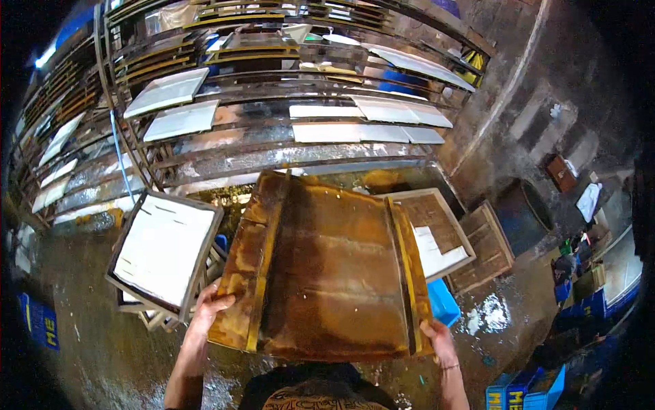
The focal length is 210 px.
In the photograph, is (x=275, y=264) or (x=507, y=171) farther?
(x=507, y=171)

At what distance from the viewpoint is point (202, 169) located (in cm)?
180.2

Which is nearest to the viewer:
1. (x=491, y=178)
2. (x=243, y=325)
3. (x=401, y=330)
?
(x=243, y=325)

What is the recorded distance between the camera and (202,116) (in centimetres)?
110.1

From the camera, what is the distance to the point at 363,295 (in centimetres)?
43.8

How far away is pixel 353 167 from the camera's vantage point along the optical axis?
2223mm

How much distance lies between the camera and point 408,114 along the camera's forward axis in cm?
155.1

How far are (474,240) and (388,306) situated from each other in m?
1.424

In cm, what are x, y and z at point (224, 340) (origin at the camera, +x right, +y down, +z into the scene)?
(-18.4, 24.0, 28.8)

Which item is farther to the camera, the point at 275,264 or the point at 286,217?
the point at 286,217

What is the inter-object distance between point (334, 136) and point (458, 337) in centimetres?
197.0

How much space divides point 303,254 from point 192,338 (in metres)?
0.306

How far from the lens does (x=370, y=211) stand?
2.135 ft

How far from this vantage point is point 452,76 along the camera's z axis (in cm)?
123.2

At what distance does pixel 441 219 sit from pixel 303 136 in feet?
3.759

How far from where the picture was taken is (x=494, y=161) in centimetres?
165.7

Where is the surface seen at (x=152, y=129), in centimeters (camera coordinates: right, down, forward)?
(-118.0, -52.2, 98.3)

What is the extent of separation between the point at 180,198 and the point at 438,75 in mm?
1892

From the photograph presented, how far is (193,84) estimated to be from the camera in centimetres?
95.8

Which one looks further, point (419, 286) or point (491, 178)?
point (491, 178)

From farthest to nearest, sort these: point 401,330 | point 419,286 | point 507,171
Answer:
point 507,171 > point 419,286 > point 401,330

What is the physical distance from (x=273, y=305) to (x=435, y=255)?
3.410ft

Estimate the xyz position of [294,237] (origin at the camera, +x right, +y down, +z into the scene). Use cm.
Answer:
(-7.8, 7.3, 49.6)
